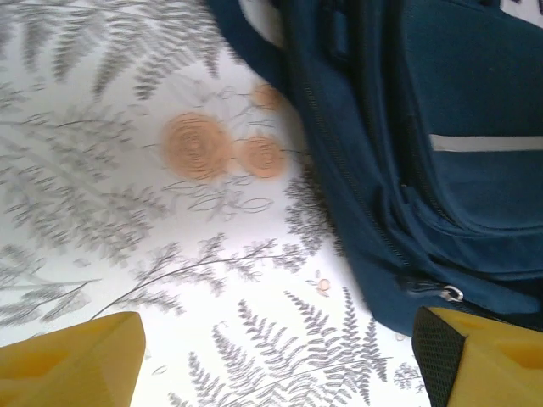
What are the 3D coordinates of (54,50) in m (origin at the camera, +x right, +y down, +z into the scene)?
(-0.111, -0.078, 0.165)

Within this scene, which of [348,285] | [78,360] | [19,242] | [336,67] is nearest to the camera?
[78,360]

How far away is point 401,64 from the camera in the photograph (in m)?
0.183

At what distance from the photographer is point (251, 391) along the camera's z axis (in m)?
0.185

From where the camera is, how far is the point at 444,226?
192 millimetres

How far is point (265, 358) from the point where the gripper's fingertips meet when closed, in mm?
112

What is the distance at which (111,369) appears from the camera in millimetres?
76

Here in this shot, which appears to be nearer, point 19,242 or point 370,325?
point 19,242

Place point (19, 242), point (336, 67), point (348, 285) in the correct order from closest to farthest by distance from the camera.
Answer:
point (19, 242) → point (336, 67) → point (348, 285)

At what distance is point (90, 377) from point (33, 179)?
0.411 feet

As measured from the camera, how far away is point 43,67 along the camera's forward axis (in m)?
0.162

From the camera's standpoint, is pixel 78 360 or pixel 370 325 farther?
pixel 370 325

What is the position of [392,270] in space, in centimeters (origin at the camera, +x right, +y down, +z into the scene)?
(6.5, 3.7, 18.2)

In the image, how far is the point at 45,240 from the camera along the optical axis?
0.506 ft

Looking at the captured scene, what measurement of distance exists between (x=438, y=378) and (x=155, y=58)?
0.196 m

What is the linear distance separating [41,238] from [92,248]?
2.2 cm

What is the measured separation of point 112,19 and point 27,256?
130mm

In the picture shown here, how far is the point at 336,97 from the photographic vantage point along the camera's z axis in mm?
182

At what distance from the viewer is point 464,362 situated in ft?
0.230

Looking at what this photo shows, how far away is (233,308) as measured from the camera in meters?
0.187

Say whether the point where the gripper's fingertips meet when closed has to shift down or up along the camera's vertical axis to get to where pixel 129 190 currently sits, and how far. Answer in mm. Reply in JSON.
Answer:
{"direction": "up", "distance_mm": 41}

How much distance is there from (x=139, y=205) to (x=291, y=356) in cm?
12.4

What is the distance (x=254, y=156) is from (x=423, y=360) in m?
0.145

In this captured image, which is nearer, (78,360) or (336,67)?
(78,360)

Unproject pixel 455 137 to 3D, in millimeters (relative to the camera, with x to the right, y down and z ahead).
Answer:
(104, -38, 188)

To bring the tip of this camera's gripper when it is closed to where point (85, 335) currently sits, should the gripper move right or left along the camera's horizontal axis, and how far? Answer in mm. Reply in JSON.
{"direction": "left", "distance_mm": 45}

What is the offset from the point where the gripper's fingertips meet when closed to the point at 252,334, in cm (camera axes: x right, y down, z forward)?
(-1.4, 4.1, 9.6)
